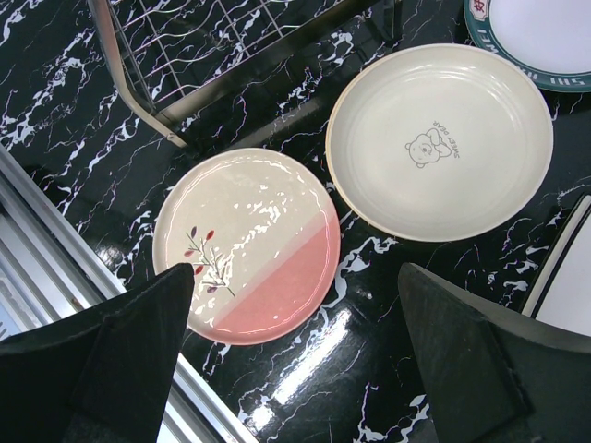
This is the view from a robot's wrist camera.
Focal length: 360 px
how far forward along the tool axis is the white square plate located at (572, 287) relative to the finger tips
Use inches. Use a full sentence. The fingertips would come level with the white square plate located at (572, 287) after a forward move of 2.8 inches.
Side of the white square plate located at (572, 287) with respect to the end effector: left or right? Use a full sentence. To center on the white square plate located at (572, 287), the arm must translate right.
